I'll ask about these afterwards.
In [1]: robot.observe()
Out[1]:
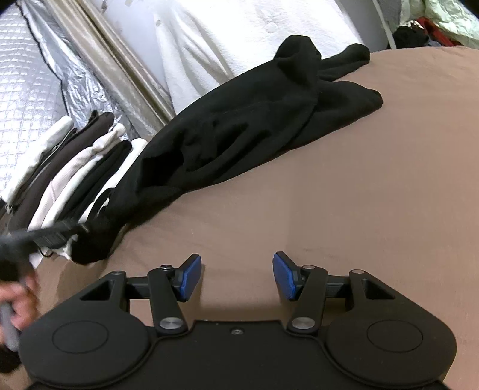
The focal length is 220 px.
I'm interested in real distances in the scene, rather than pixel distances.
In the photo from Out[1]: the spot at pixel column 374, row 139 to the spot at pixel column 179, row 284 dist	0.198 metres
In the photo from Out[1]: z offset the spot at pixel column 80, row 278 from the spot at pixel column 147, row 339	0.227 metres
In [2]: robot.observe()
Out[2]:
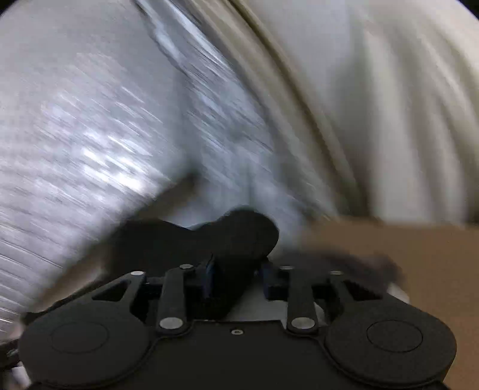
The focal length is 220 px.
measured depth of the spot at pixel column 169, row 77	0.666 metres
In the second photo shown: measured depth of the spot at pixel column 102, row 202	0.588 metres
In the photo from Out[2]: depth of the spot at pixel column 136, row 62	0.596 metres
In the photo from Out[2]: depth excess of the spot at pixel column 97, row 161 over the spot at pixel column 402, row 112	0.197 metres
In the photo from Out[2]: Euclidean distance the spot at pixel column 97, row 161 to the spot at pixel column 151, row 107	0.250 metres
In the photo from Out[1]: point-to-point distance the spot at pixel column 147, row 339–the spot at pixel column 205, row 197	0.203 metres
